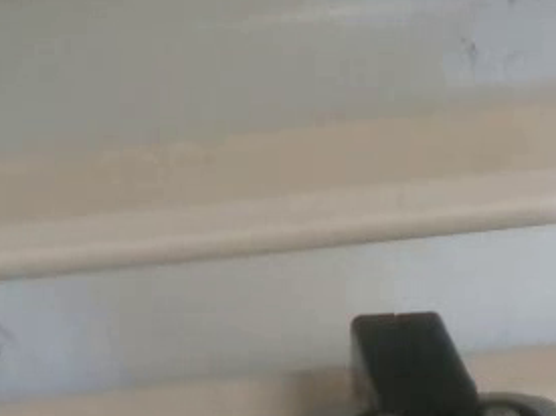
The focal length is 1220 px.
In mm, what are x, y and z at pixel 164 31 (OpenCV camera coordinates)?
(-36, -57, 390)

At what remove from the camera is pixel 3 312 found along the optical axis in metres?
0.36

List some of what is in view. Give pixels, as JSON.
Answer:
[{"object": "oven door", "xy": [207, 215]}]

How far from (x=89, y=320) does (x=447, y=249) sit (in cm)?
10.9

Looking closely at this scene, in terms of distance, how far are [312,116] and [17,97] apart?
3.67 inches

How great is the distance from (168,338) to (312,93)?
0.09 metres

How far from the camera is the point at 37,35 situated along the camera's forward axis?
38.8cm

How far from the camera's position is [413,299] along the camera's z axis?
364 mm

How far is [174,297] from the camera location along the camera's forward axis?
363 mm

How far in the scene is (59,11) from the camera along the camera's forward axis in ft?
1.28

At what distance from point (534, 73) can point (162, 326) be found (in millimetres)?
140

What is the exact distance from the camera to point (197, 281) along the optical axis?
0.36m

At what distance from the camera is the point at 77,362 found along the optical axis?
0.36m

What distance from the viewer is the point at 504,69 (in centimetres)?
39.0

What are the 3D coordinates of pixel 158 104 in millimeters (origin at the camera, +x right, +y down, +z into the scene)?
(-37, -33, 382)
